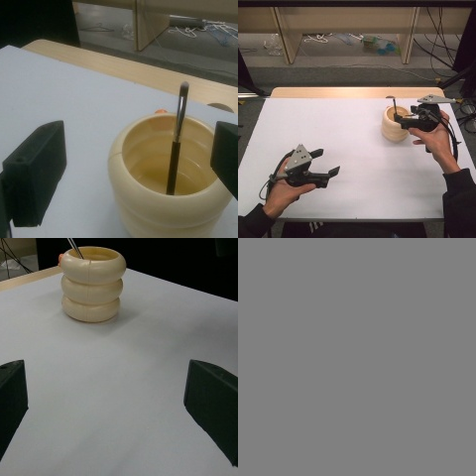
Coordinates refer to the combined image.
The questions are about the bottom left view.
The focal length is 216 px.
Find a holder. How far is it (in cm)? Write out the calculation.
Pixel: (92, 285)
Opposite edges: (61, 284), (122, 284)
Span in the image = 122 - 61 = 61 px
True span: about 9.5 cm
Distance from the camera = focal length * true span / span in the image = 216 * 9.5 / 61 = 33.6 cm
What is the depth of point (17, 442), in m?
0.197
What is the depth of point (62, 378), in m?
0.264
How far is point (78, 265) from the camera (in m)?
0.305
